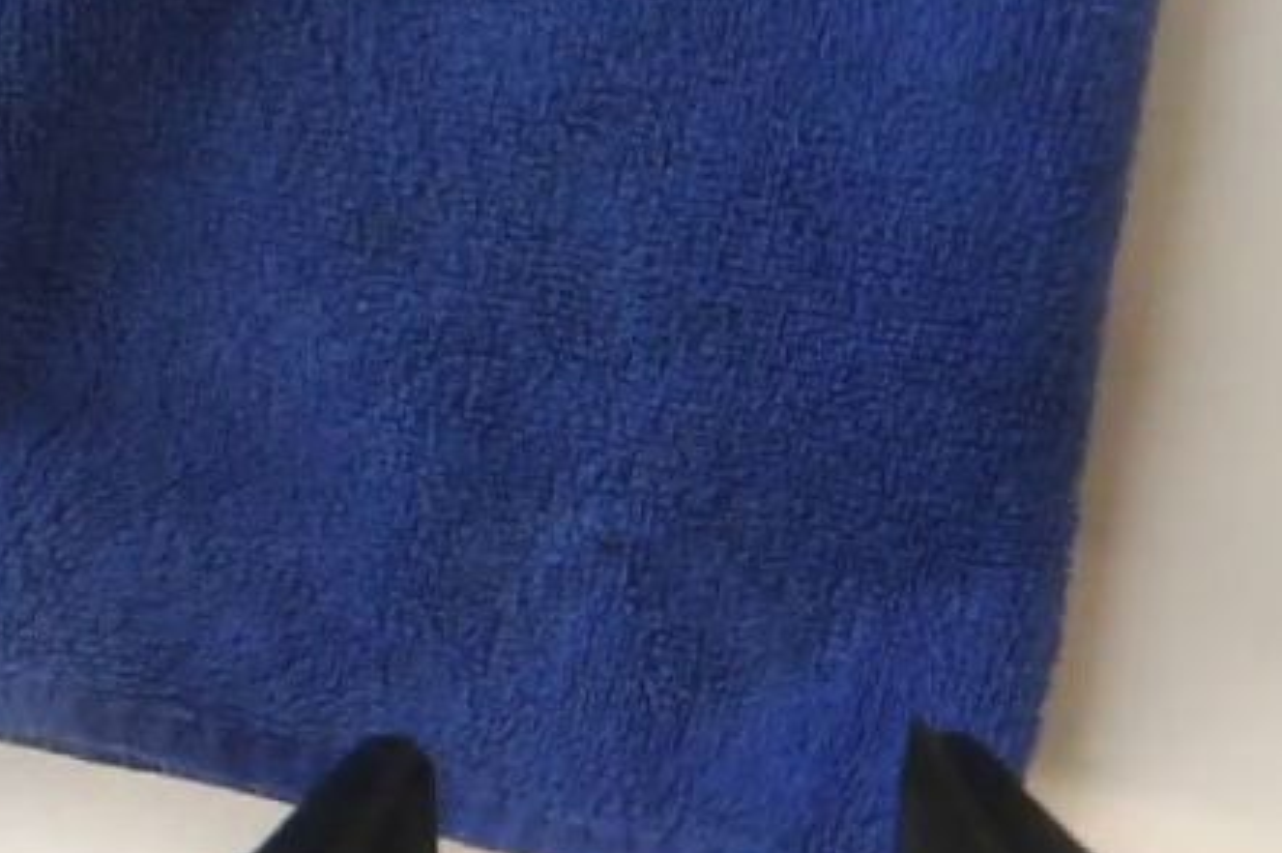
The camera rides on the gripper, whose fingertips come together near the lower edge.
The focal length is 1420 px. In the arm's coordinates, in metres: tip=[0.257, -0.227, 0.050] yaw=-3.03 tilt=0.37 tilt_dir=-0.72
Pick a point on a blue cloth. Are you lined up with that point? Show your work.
Blue cloth: at (471, 288)
Spot straight below the gripper: (753, 710)
Error right in the picture ≈ -0.035 m
Error up in the picture ≈ 0.047 m
Picture right, in the arm's axes = (cos(yaw), sin(yaw)) = (cos(-3.03), sin(-3.03)) = (-0.994, -0.111)
Picture up, in the arm's axes = (-sin(yaw), cos(yaw)) = (0.111, -0.994)
Move = error right × picture right + error up × picture up = -0.035 × (-0.994, -0.111) + 0.047 × (0.111, -0.994) = (0.040, -0.043) m
Goal = tip + move = (0.257, -0.227) + (0.040, -0.043) = (0.297, -0.270) m
Distance to move = √(0.040² + (-0.043)²) = 0.059 m
Lined up (within 0.02 m)? 0.059 ≥ 0.02, so no
